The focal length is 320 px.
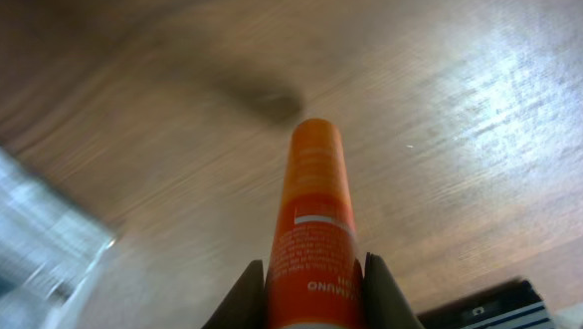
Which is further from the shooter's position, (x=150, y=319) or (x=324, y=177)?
(x=150, y=319)

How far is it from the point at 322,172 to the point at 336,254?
36mm

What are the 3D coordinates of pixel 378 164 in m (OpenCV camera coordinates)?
(0.059, 0.000, 0.217)

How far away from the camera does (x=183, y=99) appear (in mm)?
194

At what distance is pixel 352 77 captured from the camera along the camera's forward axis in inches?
7.32

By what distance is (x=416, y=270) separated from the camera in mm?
272

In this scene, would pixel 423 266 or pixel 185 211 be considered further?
pixel 423 266

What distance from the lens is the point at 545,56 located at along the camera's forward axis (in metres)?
0.18

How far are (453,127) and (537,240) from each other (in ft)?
0.45

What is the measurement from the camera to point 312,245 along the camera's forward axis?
0.270 feet

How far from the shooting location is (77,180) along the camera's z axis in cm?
22.7

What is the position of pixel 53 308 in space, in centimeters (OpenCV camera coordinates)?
(-13.5, 8.1, 18.5)

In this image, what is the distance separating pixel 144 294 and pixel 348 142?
0.757 feet

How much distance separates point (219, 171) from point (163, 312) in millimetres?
175

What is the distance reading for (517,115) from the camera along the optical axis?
0.20 meters

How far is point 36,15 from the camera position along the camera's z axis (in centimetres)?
17.0

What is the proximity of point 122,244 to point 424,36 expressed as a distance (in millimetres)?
262

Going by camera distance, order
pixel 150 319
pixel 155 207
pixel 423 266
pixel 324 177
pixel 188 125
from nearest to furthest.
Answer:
pixel 324 177 → pixel 188 125 → pixel 155 207 → pixel 423 266 → pixel 150 319

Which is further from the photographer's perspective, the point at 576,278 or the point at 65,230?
the point at 576,278

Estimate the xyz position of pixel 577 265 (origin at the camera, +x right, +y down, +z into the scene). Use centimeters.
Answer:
(24.1, 8.5, 26.7)

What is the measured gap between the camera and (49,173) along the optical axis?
224 mm

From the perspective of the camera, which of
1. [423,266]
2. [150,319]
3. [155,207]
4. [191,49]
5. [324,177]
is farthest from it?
[150,319]

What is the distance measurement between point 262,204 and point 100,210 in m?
0.12
